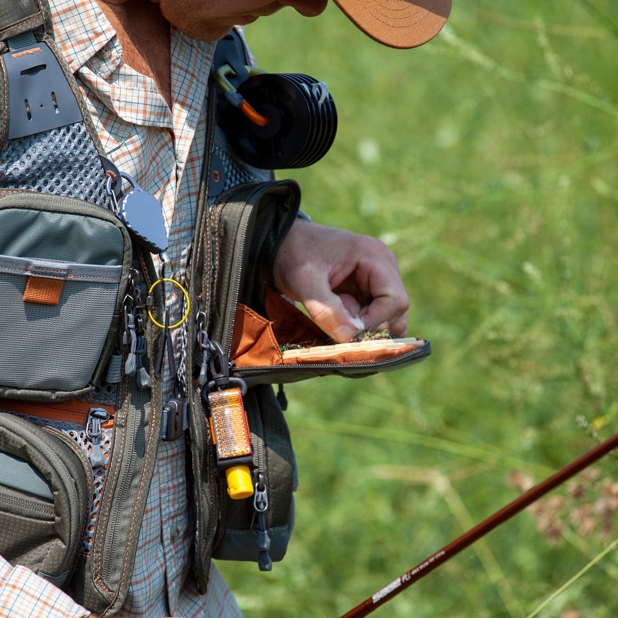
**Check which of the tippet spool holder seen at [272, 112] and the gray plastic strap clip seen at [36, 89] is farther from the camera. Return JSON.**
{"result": "tippet spool holder"}

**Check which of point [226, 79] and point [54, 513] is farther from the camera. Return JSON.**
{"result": "point [226, 79]"}

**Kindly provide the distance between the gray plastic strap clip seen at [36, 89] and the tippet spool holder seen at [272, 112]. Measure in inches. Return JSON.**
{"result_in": 9.8}

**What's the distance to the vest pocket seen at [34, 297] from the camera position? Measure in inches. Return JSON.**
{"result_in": 35.5}

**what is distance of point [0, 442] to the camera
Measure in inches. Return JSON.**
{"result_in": 36.1}

